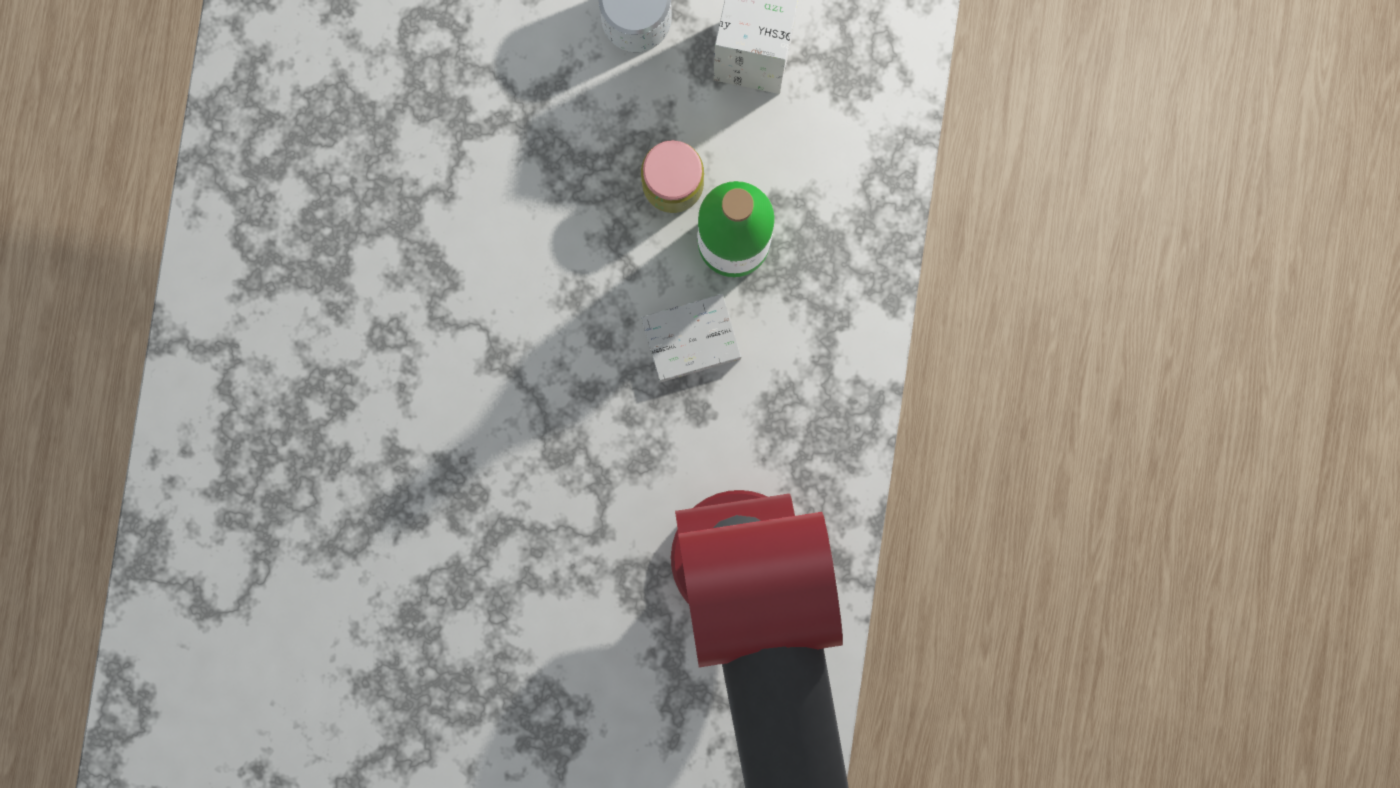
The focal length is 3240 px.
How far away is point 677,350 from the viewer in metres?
3.36

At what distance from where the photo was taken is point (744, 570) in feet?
8.30

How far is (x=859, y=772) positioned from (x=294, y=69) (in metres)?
1.33

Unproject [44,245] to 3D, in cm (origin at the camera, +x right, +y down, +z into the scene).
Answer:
(-86.4, -19.6, 426.7)

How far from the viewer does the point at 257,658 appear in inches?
132.44

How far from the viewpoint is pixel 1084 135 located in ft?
14.04

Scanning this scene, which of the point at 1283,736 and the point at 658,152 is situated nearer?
the point at 658,152

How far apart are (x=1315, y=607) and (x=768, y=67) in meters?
1.36

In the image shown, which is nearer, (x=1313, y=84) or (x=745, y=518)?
(x=745, y=518)

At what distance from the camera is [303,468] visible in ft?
11.08

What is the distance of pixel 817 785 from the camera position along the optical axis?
2.59 meters

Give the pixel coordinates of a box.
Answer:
[754,43]

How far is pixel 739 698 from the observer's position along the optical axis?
2.58 m

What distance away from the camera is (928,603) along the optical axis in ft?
13.90

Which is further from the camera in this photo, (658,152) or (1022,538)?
(1022,538)

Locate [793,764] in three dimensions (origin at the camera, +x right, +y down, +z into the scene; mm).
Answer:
(75, 296, 2581)

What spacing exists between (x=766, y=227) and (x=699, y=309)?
197 mm

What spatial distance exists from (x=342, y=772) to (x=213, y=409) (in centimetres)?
40.2
